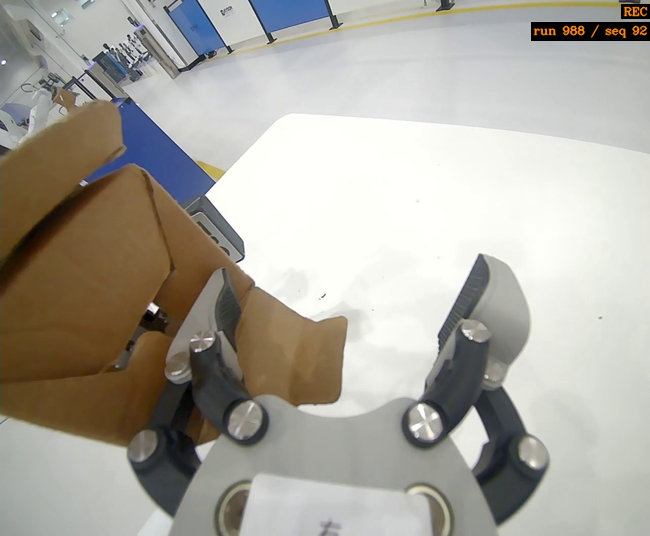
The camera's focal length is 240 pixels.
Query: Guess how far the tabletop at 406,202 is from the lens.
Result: Somewhere near 0.39m.
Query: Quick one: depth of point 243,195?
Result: Estimated at 0.56m.
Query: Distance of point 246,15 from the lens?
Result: Maybe 3.39m.
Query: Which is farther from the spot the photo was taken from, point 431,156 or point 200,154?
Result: That would be point 200,154.
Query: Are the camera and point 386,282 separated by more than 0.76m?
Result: No
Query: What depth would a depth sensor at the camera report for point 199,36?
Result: Roughly 3.97m from the viewpoint.
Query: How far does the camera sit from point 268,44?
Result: I'd say 3.56m.
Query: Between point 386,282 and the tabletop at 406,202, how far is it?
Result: Best guess: 0.14m.
